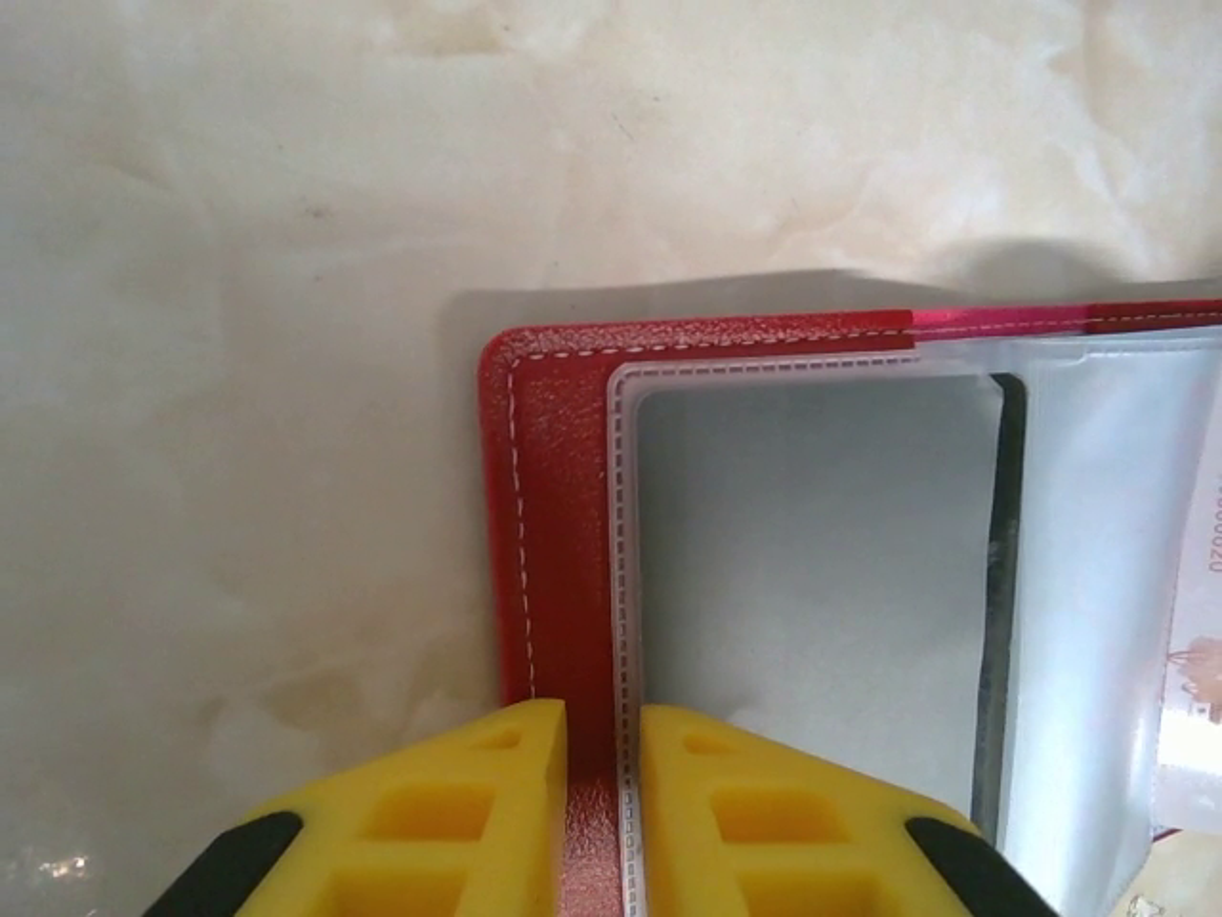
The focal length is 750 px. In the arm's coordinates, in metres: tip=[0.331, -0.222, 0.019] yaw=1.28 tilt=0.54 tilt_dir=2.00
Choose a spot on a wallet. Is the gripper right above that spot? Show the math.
Wallet: pixel (909, 545)
Where the gripper would land: (604, 739)
Gap right in the image: about 0.048 m
Gap up in the image: about 0.021 m
Image right, in the arm's axes = (cos(yaw), sin(yaw)) = (cos(1.28), sin(1.28)) = (0.287, 0.958)
Image up, in the arm's axes = (-sin(yaw), cos(yaw)) = (-0.958, 0.287)
Move = gap right * image right + gap up * image up = 0.048 * (0.287, 0.958) + 0.021 * (-0.958, 0.287) = (-0.006, 0.052) m
Target = tip + move = (0.331, -0.222) + (-0.006, 0.052) = (0.325, -0.170) m
Length of the move = sqrt((-0.006)^2 + 0.052^2) = 0.052 m
Lined up (within 0.02 m)? 0.052 >= 0.02, so no
